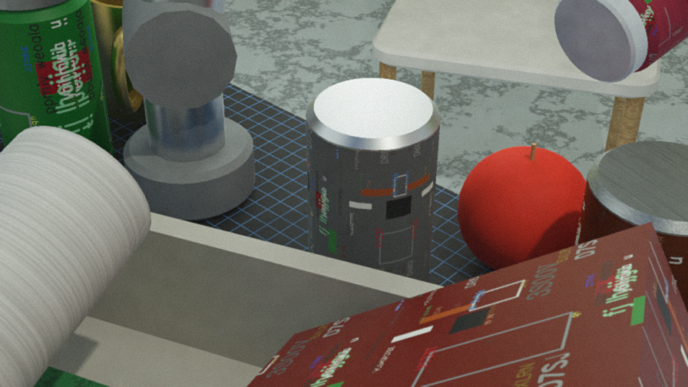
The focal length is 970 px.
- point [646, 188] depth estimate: 43.7 centimetres
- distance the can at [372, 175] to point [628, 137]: 110.0 centimetres
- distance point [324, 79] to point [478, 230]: 187.1 centimetres
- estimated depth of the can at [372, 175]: 45.5 centimetres
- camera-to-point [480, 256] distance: 54.0 centimetres
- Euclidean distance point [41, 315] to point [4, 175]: 6.1 centimetres
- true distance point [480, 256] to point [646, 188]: 12.6 centimetres
